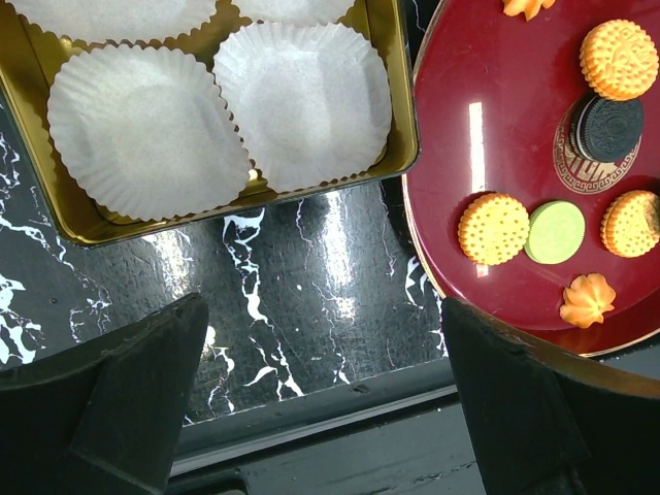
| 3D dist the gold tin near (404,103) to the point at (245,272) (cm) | 13 |
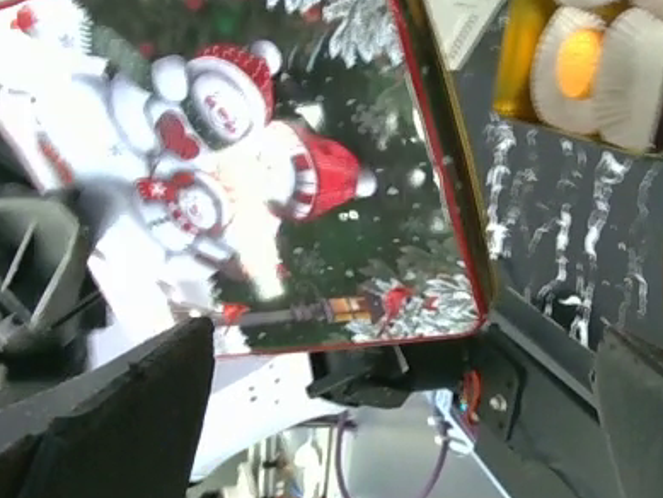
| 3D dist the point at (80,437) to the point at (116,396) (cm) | 1 |
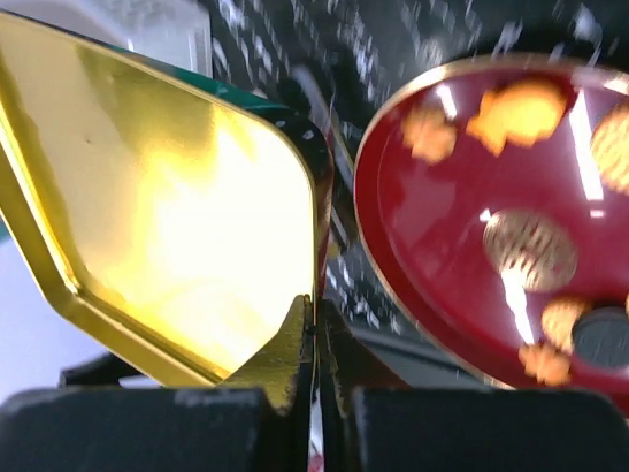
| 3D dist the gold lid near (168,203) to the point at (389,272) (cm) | 29 |
